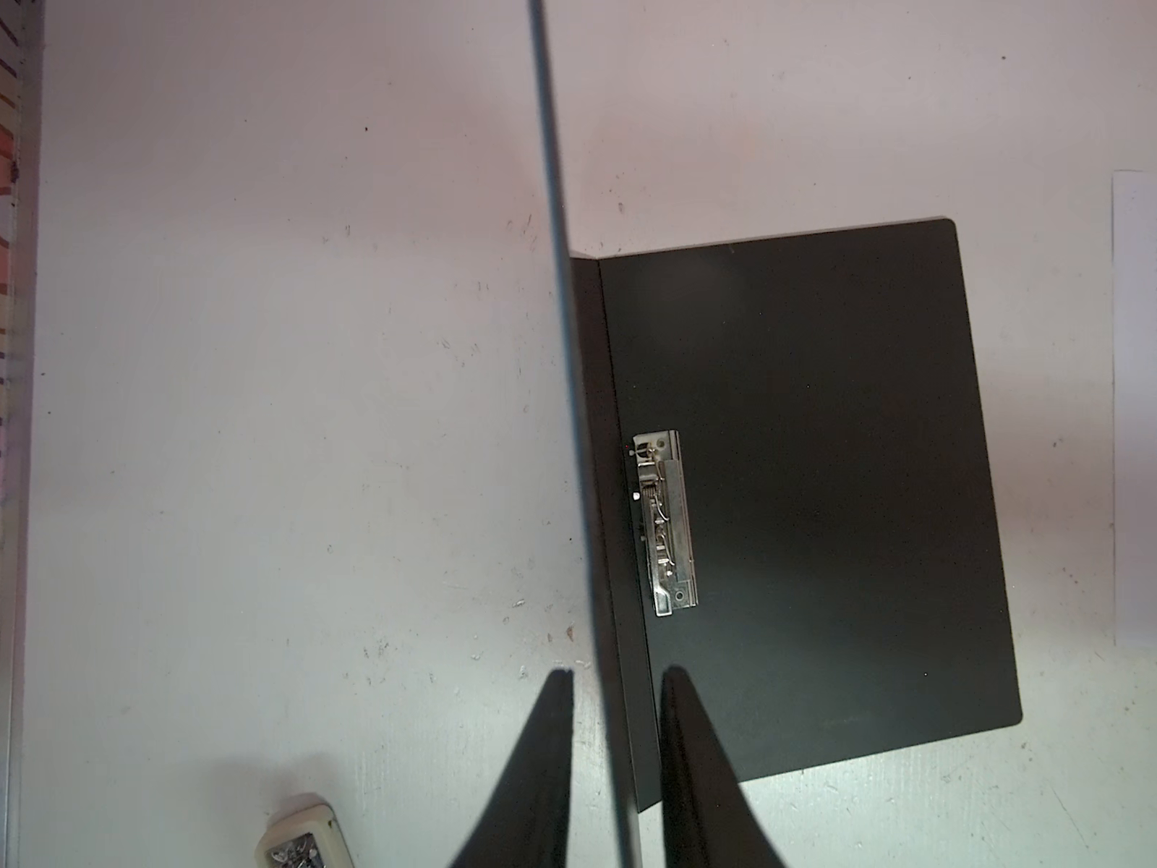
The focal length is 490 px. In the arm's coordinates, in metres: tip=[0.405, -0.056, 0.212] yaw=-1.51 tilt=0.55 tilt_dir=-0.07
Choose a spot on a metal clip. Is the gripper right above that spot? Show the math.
Metal clip: at (665, 522)
Going straight down, the gripper lands at: (575, 545)
Error right in the picture ≈ 0.054 m
Error up in the picture ≈ 0.012 m
Picture right, in the arm's axes = (cos(yaw), sin(yaw)) = (cos(-1.51), sin(-1.51)) = (0.061, -0.998)
Picture up, in the arm's axes = (-sin(yaw), cos(yaw)) = (0.998, 0.061)
Move = error right × picture right + error up × picture up = 0.054 × (0.061, -0.998) + 0.012 × (0.998, 0.061) = (0.015, -0.053) m
Target = tip + move = (0.405, -0.056) + (0.015, -0.053) = (0.420, -0.109) m
Length of the move = √(0.015² + (-0.053)²) = 0.055 m
Lined up (within 0.02 m)? 0.055 ≥ 0.02, so no
